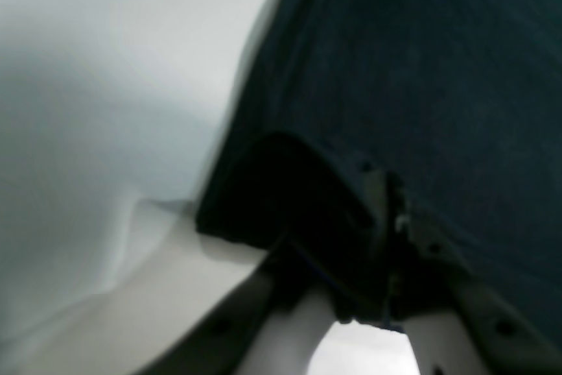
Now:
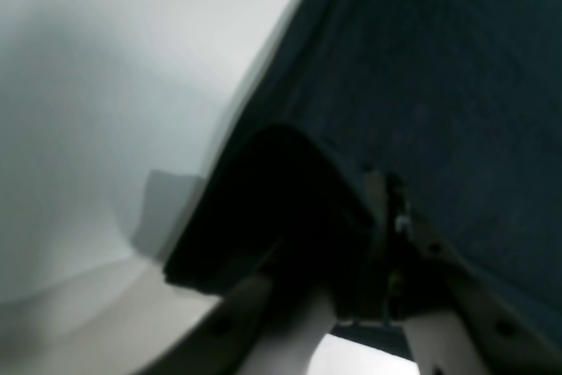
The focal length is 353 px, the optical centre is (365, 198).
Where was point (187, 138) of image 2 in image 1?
[200, 59]
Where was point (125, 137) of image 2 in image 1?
[144, 58]
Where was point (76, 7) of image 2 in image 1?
out of view
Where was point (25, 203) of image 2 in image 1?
[60, 115]
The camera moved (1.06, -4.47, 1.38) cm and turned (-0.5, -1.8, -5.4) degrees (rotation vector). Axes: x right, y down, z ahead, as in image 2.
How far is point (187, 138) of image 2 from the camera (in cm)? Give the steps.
In image 1: (200, 59)
Lens distortion: small
With the camera's turn undone = (200, 59) rotated by (0.5, 1.8, 5.4) degrees = (226, 43)
Parallax in y = 43 - 138 = -95 px
Pixels from centre = 43 - 198 = -155 px
Depth = (focal length * move down - pixels from centre * move ahead) / parallax = (353 * (-4.47) - (-155) * 1.38) / (-95) = (-1577.91 - (-213.9)) / (-95) = -1364.01 / (-95) = 14.4 cm
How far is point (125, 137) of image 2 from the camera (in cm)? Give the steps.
In image 1: (144, 58)
Lens distortion: small
With the camera's turn undone = (144, 58) rotated by (0.5, 1.8, 5.4) degrees = (172, 38)
Parallax in y = 38 - 137 = -99 px
Pixels from centre = 38 - 198 = -160 px
Depth = (focal length * move down - pixels from centre * move ahead) / parallax = (353 * (-4.47) - (-160) * 1.38) / (-99) = (-1577.91 - (-220.8)) / (-99) = -1357.11 / (-99) = 13.7 cm
